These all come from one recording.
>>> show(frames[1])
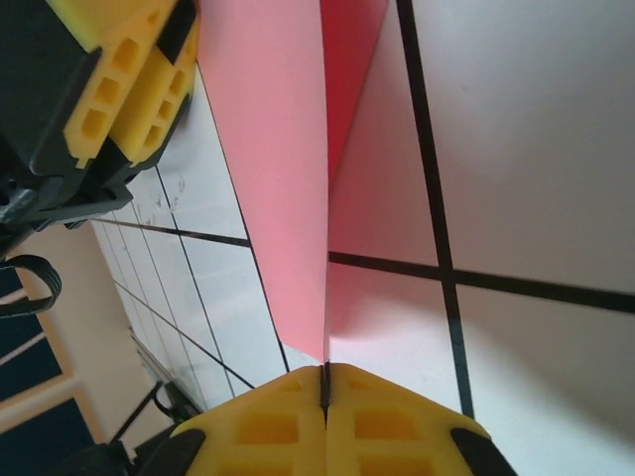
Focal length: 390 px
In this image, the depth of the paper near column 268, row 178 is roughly 141 mm.
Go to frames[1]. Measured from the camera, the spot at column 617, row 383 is 72 mm away.
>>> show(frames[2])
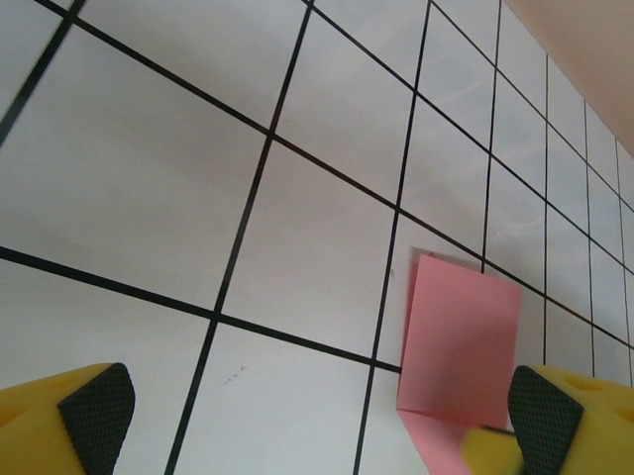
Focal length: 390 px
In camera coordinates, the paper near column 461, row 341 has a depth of 270 mm.
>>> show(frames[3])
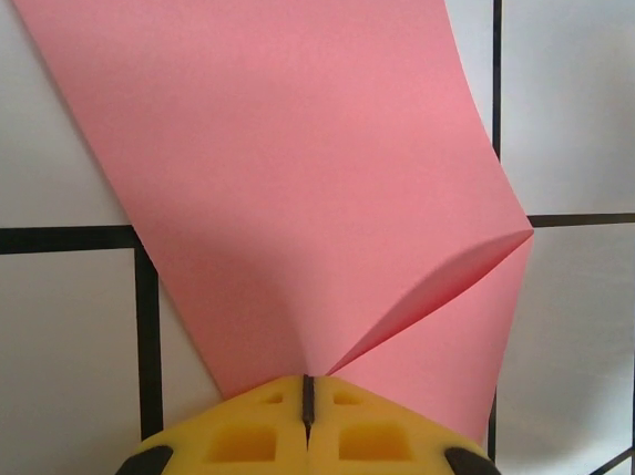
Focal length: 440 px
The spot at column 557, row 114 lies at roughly 148 mm from the camera.
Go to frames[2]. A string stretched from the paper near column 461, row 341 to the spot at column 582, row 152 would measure 353 mm.
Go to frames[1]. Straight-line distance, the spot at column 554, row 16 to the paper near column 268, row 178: 98 mm.
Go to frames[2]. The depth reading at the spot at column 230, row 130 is 198 mm.
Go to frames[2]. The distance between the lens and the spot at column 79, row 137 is 157 mm.
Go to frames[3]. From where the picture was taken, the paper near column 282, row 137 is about 89 mm away.
